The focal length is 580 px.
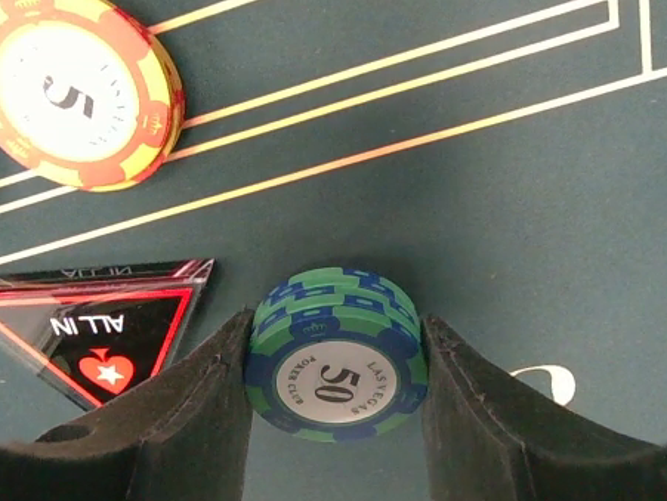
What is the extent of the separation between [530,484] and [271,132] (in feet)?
0.31

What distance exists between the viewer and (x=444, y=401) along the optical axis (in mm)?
111

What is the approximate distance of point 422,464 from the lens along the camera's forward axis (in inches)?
7.53

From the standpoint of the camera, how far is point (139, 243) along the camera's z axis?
0.15m

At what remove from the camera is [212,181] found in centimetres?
13.8

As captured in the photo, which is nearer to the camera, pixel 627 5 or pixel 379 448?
pixel 627 5

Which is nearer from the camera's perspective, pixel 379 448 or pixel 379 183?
pixel 379 183

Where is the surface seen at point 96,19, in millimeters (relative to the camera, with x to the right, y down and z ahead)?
(-43, -42, 106)

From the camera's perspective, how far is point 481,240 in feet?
0.47

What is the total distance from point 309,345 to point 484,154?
0.192 feet

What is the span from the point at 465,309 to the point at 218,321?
0.07 metres

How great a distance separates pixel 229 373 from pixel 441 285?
0.07 m

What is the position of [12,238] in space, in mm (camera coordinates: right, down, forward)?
(-81, -3, 147)

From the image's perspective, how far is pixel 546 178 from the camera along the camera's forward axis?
135 mm

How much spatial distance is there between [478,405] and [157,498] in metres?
0.05

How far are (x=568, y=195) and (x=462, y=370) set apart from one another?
5.8 centimetres

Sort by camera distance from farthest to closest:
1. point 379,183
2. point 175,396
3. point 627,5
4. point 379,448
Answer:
1. point 379,448
2. point 379,183
3. point 627,5
4. point 175,396

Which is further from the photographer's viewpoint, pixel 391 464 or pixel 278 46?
pixel 391 464

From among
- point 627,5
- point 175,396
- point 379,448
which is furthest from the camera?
point 379,448

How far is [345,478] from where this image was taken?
0.20 meters

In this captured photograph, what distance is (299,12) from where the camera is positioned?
117 millimetres

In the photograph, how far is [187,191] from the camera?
0.457 feet

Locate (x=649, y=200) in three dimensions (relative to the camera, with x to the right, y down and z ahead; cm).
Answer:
(7.6, -1.2, 13.7)
